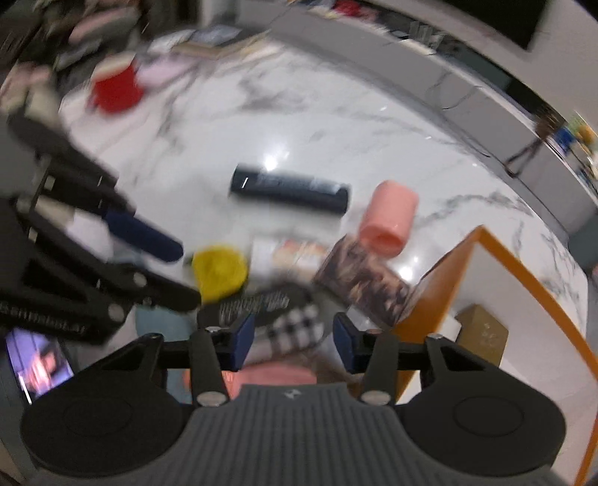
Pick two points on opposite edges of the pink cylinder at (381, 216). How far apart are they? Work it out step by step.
True size ≈ 5.3 cm
Edges: (365, 210), (411, 229)
Apparent size = √((411 − 365)² + (229 − 210)²) = 50 px
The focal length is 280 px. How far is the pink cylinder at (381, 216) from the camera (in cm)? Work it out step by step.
Distance from the camera = focal length × true size / apparent size = 280 × 5.3 / 50 = 29.7 cm
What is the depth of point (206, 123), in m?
0.400
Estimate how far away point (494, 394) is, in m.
0.047
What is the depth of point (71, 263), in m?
0.083
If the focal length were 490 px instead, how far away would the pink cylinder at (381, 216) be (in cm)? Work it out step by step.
Distance from the camera = focal length × true size / apparent size = 490 × 5.3 / 50 = 51.9 cm
